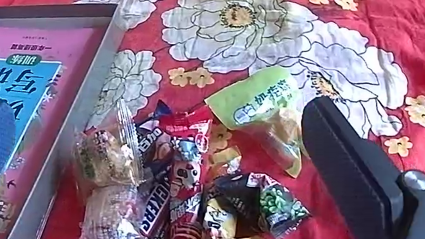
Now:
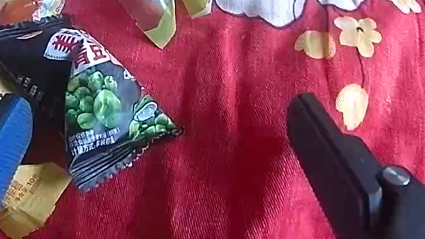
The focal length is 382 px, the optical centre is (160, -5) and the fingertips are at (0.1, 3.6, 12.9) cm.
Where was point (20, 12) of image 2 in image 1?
[220, 169]
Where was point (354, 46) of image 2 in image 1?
[397, 153]
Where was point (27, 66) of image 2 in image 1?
[237, 192]
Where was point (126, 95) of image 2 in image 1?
[287, 198]
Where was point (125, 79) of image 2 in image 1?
[285, 191]
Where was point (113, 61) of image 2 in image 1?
[278, 184]
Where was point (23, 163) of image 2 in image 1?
[240, 238]
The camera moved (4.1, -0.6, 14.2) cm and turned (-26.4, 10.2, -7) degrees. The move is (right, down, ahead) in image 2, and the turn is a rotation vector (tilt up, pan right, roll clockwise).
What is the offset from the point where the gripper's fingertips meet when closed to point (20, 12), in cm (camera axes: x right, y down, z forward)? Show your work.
In image 1: (220, 169)
Lens distortion: too large to triangulate
Estimated depth ≈ 14.3 cm
Right of the camera ≈ -5.5 cm
Down from the camera ≈ 0.7 cm
Offset = (right, down, depth) − fingertips = (-5.5, 0.7, 14.3) − (0.1, 3.6, 12.9) = (-5.6, -2.9, 1.4) cm
Would the fingertips close on that exact spot? no
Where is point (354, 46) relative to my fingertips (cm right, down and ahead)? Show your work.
In image 1: (397, 153)
Lens distortion: too large to triangulate
Estimated depth ≈ 14.1 cm
Right of the camera ≈ 7.9 cm
Down from the camera ≈ 2.1 cm
Offset = (right, down, depth) − fingertips = (7.9, 2.1, 14.1) − (0.1, 3.6, 12.9) = (7.8, -1.5, 1.2) cm
Would the fingertips close on that exact spot? no
